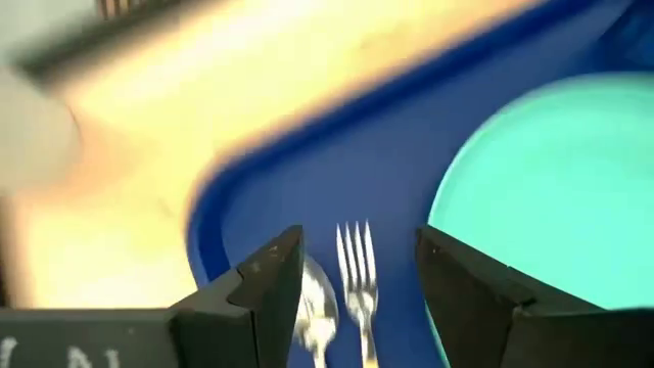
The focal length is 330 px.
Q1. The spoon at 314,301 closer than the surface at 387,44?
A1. Yes

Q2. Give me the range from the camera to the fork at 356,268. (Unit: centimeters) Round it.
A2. 24 cm

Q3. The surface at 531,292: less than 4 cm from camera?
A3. No

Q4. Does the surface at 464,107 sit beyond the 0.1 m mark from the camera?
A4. Yes

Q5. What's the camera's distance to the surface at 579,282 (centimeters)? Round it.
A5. 22 cm

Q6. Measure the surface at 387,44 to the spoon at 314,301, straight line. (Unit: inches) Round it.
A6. 9 in

